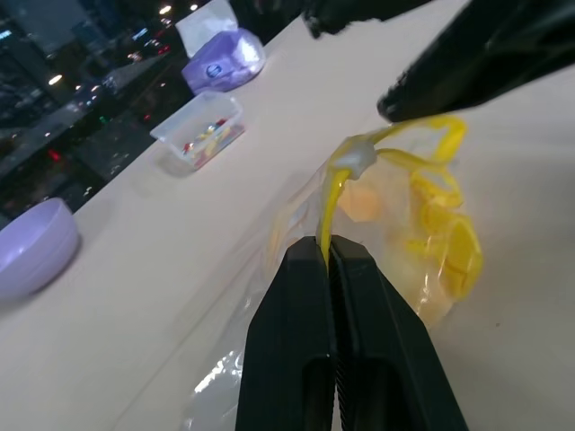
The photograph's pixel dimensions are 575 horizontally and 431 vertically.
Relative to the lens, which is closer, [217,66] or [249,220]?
[249,220]

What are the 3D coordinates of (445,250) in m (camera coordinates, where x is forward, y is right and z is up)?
(0.158, 0.071, -0.014)

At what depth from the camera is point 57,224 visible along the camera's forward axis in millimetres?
395

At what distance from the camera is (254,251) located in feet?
0.889

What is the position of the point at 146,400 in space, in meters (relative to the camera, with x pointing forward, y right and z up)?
(0.219, -0.087, -0.113)

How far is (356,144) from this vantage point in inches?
4.11

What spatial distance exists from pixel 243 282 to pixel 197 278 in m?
0.047

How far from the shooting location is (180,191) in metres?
0.414

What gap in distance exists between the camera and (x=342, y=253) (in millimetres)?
81

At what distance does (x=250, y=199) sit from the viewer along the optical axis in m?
0.327

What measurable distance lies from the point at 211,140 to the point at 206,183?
69mm

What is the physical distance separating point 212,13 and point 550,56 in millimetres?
595

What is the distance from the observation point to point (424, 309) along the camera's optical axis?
6.33 inches

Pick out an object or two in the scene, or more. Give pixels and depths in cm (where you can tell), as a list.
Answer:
- clear plastic bag [260, 285]
- orange snack [422, 234]: 16.0 cm

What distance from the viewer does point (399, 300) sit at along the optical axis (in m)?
0.070

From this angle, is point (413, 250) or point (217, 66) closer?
point (413, 250)

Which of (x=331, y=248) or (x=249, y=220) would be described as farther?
(x=249, y=220)

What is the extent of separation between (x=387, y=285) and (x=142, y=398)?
0.211 metres
